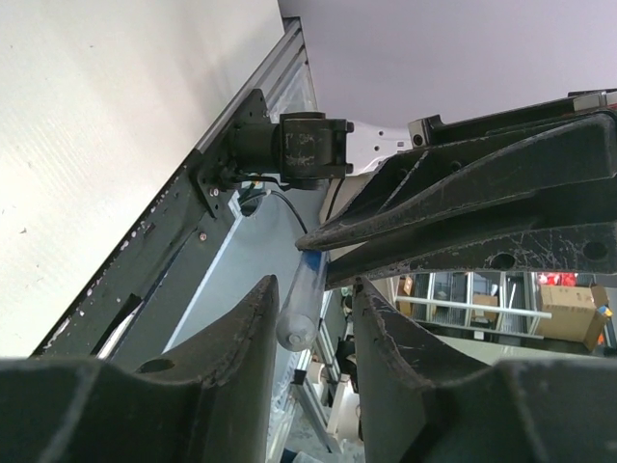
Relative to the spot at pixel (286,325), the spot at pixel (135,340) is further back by 273 millimetres.
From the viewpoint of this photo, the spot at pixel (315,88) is 799 millimetres away.
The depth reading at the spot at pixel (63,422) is 31 millimetres.
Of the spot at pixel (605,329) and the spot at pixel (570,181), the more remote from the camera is the spot at pixel (605,329).
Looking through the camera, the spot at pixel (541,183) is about 152 millimetres away.
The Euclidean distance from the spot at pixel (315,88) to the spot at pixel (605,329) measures 4060 millimetres.
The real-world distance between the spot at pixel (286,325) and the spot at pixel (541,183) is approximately 108 millimetres.
